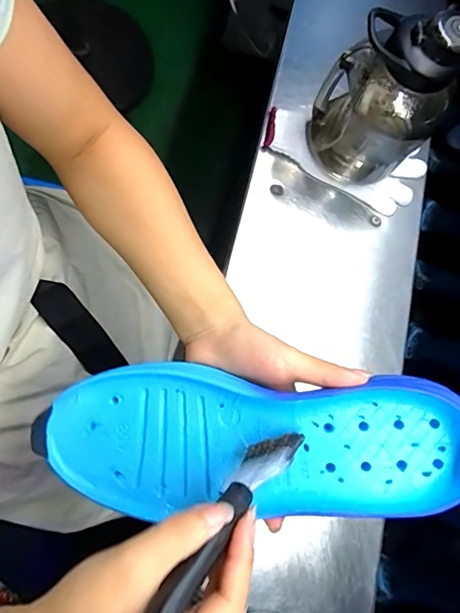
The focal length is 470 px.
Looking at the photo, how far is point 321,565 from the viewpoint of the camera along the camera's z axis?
52.4cm

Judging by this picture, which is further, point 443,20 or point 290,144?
point 290,144

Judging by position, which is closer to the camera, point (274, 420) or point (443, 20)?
point (274, 420)

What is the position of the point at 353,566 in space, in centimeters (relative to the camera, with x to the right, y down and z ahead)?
(13.2, 27.6, 52.8)

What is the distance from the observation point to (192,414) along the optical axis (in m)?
0.330

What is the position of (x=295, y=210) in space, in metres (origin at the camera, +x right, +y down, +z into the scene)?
(0.087, -0.129, 0.618)

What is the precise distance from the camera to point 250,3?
3.832 feet

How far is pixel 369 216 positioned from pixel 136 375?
1.359 feet

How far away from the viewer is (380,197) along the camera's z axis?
62.0 centimetres

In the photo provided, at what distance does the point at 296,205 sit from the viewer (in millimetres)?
618

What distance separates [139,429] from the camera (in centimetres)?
33.1

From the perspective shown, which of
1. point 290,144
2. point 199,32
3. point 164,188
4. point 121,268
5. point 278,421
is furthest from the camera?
point 199,32

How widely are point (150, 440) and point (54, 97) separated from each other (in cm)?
23.5

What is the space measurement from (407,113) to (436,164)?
0.185m

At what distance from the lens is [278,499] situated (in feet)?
1.025

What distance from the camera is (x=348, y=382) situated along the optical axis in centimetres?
30.2

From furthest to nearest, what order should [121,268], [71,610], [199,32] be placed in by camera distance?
[199,32] > [121,268] > [71,610]

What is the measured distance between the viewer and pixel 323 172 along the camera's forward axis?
0.608 m

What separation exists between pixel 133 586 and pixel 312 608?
369mm

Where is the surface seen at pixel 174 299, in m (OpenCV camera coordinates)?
(-0.041, -0.006, 0.352)

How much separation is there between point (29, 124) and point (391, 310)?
450mm

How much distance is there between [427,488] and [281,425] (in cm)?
9.8
